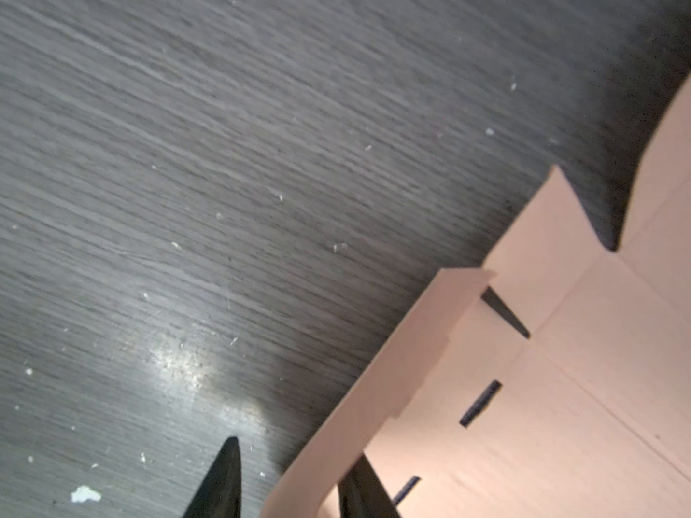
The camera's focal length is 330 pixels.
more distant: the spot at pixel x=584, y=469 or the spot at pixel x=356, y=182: the spot at pixel x=584, y=469
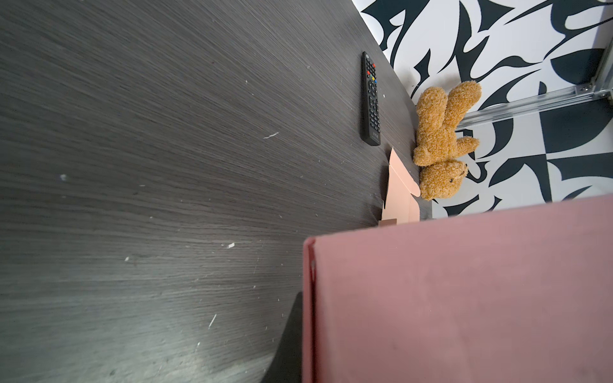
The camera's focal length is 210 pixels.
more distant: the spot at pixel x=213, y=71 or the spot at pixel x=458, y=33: the spot at pixel x=458, y=33
